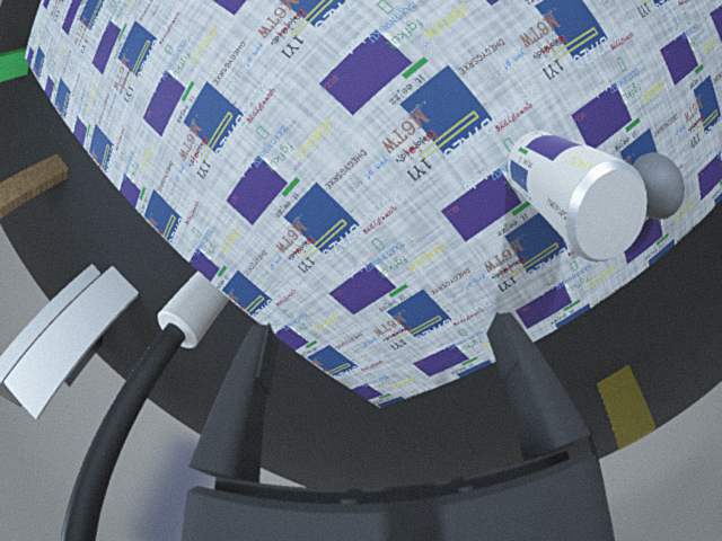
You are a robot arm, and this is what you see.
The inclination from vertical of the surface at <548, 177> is 0°.
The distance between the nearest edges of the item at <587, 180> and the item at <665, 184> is 6.9 cm.
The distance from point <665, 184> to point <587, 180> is 15.4 cm.
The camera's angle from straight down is 35°.
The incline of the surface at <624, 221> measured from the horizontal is 0°.
